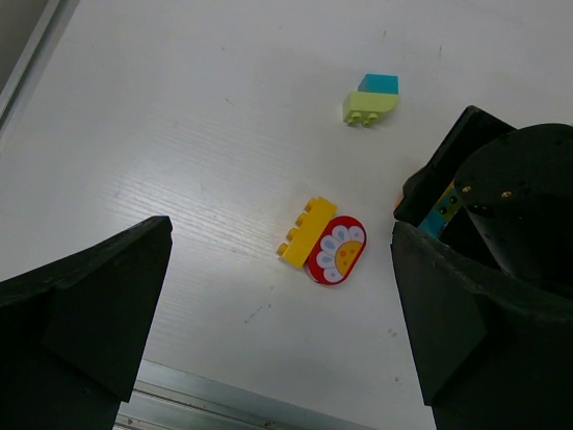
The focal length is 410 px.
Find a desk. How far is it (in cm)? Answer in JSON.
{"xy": [223, 55], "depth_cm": 41.0}
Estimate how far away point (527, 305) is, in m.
0.072
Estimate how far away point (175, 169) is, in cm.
38.1
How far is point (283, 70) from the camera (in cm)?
41.4
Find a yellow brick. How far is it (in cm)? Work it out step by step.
Location: (306, 230)
Endpoints: (287, 262), (326, 200)
Span in pixels = sqrt((326 - 287)^2 + (262 - 200)^2) = 73 px
Real span: about 6.4 cm
Depth = focal length * real span / span in pixels = 410 * 6.4 / 73 = 35.9 cm
